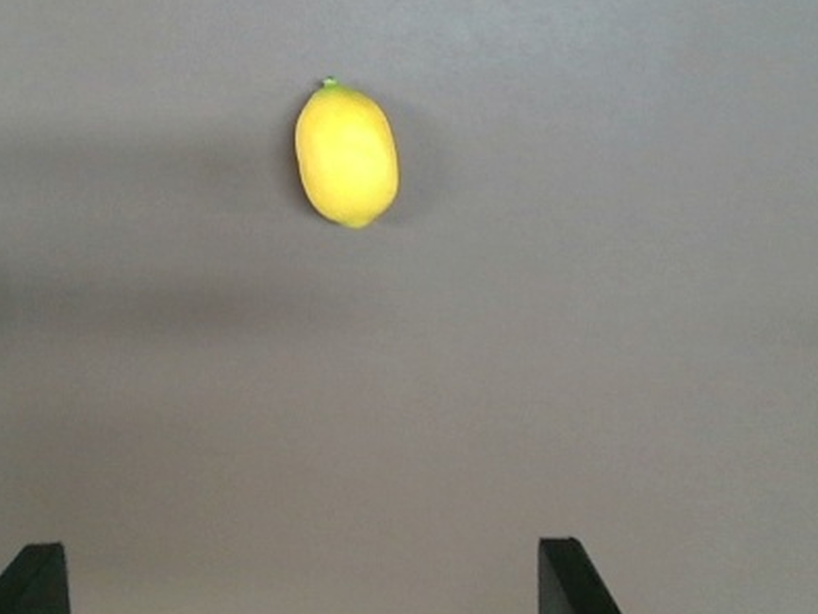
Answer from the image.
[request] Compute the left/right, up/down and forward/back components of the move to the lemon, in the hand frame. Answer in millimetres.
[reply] 4 millimetres to the right, 95 millimetres up, 317 millimetres forward.
